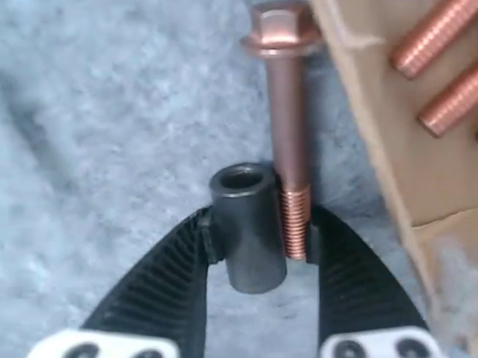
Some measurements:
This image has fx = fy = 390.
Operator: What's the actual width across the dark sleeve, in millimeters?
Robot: 20 millimetres
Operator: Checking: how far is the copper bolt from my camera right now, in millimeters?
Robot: 100 millimetres
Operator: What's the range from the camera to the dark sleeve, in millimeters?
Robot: 105 millimetres
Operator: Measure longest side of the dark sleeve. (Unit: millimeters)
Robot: 37 millimetres
